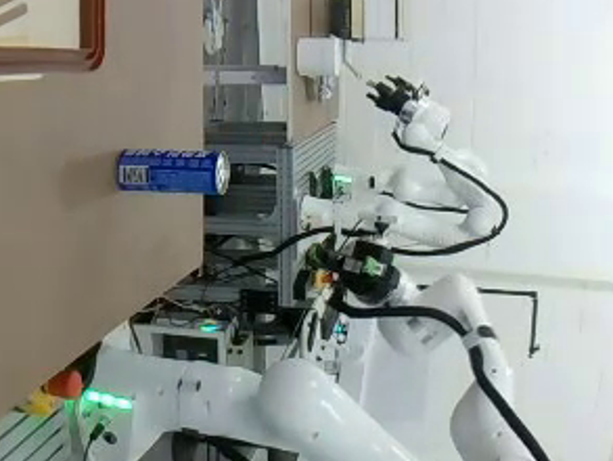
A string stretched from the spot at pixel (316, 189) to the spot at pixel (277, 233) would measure 37 cm.
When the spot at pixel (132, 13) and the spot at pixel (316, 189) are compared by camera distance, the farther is the spot at pixel (316, 189).
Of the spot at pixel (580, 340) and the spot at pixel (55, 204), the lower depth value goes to the spot at pixel (55, 204).
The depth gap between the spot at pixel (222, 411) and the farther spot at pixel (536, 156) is 334 cm.
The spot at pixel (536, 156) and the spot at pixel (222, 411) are 373 cm apart.
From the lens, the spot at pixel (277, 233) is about 271 cm away.
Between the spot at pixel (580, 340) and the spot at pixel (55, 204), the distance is 442 cm.
